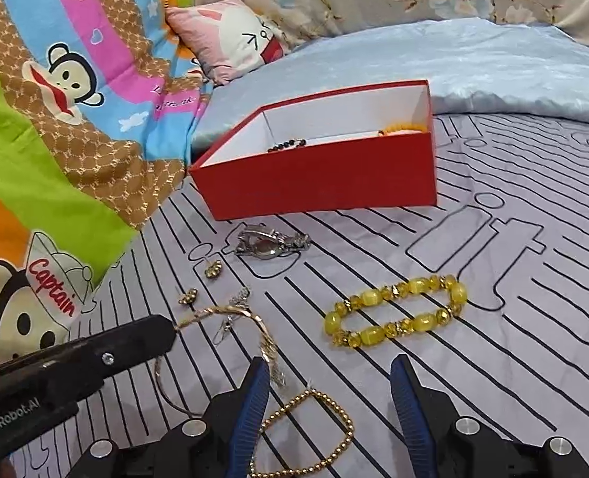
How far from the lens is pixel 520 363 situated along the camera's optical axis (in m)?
0.13

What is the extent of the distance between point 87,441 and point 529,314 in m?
0.33

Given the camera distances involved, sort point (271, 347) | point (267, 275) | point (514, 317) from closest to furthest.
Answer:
point (514, 317)
point (271, 347)
point (267, 275)

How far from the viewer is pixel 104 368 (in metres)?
0.11

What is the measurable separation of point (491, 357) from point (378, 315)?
0.07 m

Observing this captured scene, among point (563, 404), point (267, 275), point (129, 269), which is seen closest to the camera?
point (563, 404)

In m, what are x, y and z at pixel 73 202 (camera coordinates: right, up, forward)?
(-0.320, 0.064, 0.391)

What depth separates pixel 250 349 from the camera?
8.03 inches

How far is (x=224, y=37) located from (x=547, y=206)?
100.0 cm

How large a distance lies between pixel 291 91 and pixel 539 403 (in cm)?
58.0

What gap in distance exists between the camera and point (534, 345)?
0.14m

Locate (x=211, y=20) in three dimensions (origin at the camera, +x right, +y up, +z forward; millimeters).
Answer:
(-279, 700, 840)

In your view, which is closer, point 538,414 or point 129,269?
point 538,414

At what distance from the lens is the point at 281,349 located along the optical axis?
19.6 cm

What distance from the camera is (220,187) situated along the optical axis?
31.2 centimetres

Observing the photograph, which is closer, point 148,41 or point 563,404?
point 563,404

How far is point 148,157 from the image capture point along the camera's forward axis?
54.5cm

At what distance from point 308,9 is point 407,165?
1.09m

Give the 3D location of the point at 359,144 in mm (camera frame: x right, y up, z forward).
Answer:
(47, 72, 235)

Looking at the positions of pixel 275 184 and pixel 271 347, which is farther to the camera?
pixel 275 184

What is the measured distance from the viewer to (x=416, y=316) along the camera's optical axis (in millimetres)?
182

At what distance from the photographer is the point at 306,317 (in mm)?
209

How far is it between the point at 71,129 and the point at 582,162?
70.2 cm
